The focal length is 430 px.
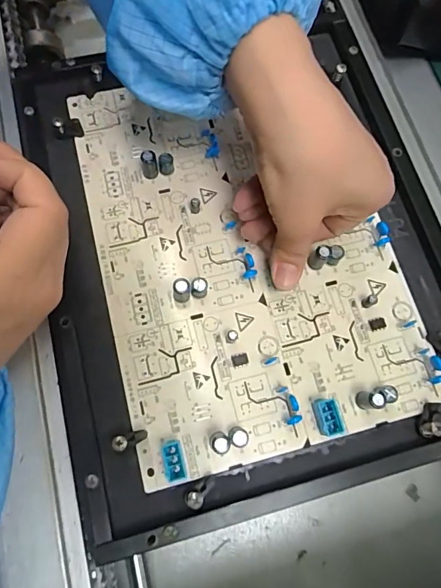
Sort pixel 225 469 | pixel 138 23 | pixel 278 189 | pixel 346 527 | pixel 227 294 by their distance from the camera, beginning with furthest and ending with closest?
1. pixel 346 527
2. pixel 227 294
3. pixel 225 469
4. pixel 278 189
5. pixel 138 23

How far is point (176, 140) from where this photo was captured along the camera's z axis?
30.3 cm

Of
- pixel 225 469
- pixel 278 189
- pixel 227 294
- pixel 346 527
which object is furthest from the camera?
pixel 346 527

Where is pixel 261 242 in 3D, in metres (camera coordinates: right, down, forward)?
(0.026, -0.033, 0.269)

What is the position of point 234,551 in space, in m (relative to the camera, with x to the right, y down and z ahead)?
(0.010, 0.195, 0.335)

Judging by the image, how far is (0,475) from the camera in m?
0.227

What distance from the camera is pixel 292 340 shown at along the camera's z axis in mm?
271

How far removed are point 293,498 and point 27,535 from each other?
0.143 meters

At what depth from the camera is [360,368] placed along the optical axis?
26.8cm

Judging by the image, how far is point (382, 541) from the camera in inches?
13.43

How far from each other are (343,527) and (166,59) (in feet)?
1.140

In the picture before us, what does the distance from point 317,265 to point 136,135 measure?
0.157 metres

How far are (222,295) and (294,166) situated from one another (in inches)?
4.03

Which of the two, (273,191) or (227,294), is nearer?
(273,191)

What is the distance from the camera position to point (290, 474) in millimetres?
249

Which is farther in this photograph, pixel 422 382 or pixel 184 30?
pixel 422 382

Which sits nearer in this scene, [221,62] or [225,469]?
[221,62]

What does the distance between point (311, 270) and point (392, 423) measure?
10.4 cm

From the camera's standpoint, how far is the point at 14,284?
18.5 cm

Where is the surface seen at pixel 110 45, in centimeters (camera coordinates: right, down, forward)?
(-5.2, -11.6, 19.6)

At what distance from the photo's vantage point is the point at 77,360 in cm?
25.8

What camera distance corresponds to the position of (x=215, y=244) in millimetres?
285

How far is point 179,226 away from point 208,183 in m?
0.038
